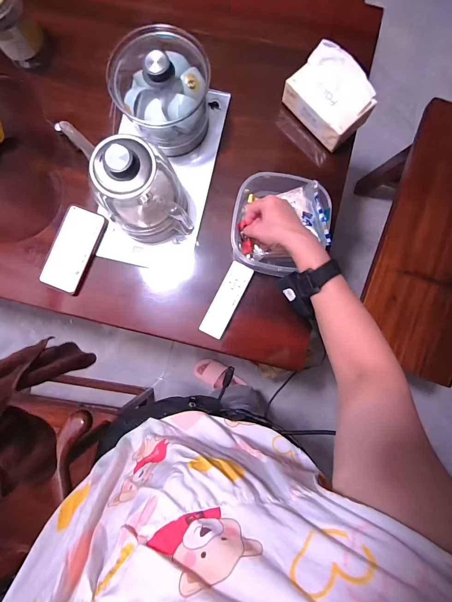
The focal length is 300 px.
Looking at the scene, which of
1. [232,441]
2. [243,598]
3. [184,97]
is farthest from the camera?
[184,97]

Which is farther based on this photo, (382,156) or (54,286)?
(382,156)

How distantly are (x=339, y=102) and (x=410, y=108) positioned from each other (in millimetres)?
1206

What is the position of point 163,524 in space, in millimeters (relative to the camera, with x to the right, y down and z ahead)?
(-47, 170, 225)

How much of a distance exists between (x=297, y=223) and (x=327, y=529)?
354 mm

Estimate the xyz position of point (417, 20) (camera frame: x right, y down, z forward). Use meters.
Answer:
(0.803, -1.178, 1.239)

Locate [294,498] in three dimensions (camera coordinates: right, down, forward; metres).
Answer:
(0.053, 0.152, 0.228)

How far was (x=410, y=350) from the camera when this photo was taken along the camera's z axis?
33.50 inches

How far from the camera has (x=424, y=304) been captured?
0.843m

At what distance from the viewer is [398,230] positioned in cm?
87.3

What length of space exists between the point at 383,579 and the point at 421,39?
1.830 metres

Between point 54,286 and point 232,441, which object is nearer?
point 232,441

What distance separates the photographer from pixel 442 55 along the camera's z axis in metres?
1.290

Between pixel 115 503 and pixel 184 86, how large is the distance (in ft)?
1.965

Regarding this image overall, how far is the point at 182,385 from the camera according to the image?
129.7 centimetres

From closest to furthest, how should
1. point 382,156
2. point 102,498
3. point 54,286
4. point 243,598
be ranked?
point 243,598 < point 102,498 < point 54,286 < point 382,156

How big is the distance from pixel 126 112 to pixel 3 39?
289 mm

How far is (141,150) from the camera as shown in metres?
0.440

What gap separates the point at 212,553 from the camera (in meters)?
0.197

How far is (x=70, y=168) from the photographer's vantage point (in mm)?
590

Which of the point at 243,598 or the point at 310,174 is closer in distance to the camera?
the point at 243,598

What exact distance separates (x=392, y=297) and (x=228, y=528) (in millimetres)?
830

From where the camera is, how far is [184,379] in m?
1.325
